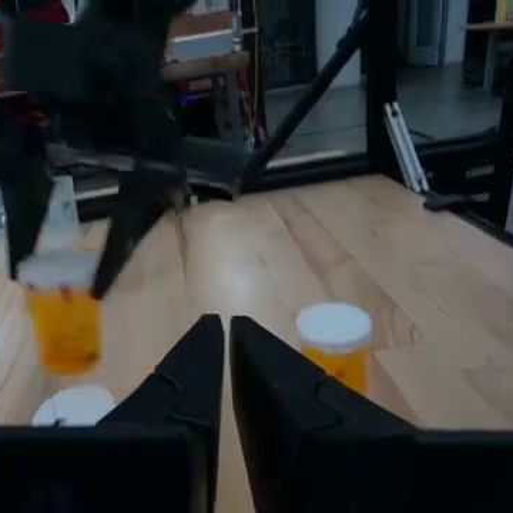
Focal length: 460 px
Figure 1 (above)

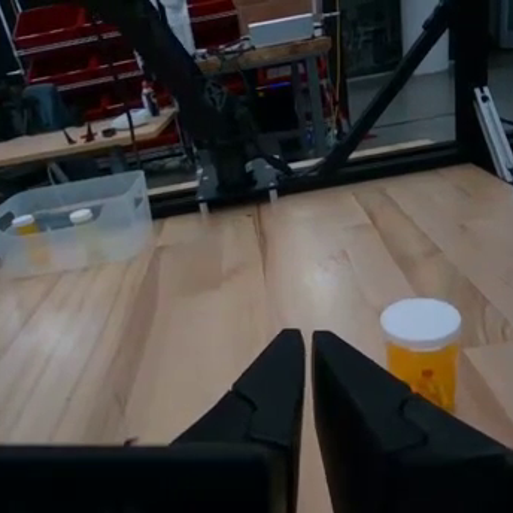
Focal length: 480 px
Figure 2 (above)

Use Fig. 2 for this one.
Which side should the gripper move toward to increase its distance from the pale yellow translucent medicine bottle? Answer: left
